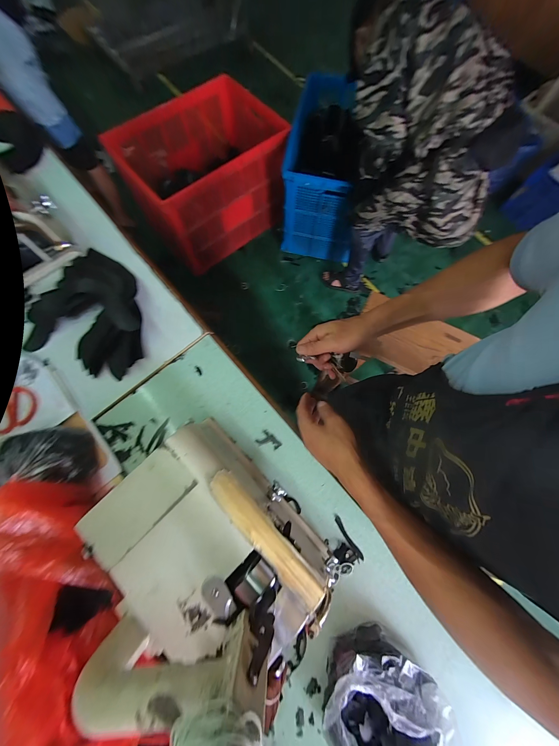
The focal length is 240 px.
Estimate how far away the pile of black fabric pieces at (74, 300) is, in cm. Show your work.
Endpoints: (92, 248), (93, 377)
Real size ~ 31.6 cm
Apparent size = sqrt((93 - 92)**2 + (377 - 248)**2) = 129 px
Depth = focal length * real size / apparent size = 240 * 31.6 / 129 = 58.8 cm
